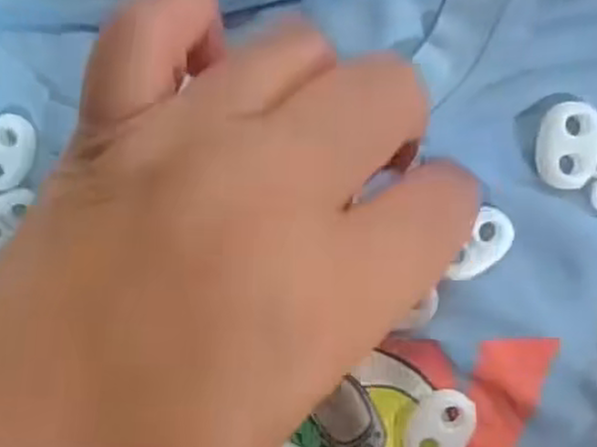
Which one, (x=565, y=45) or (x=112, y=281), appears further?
(x=565, y=45)

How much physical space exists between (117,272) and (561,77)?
0.436 ft

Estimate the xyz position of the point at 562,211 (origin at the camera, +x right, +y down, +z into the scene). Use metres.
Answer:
(0.068, -0.003, 0.194)

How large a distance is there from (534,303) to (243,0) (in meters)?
0.112

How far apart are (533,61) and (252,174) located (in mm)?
102

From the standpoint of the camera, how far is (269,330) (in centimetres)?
11.9

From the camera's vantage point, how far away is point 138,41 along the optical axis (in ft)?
0.441

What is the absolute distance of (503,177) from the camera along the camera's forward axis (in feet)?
0.641

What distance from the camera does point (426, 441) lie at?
19.4 cm

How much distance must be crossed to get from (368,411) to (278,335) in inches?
3.30

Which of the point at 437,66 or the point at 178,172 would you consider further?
the point at 437,66

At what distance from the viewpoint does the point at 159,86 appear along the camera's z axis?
137 mm

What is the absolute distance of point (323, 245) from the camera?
129 mm

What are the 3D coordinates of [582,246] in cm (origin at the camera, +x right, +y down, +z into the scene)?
(7.3, 0.6, 19.5)

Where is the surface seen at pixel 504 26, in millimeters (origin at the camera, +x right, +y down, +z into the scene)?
(54, -52, 192)

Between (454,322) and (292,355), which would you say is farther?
(454,322)

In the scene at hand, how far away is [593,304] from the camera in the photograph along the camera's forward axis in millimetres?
196

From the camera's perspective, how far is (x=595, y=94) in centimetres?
19.5

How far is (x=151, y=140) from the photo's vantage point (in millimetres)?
132

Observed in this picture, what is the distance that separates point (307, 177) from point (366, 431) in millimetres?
91

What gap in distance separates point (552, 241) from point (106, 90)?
0.123 meters
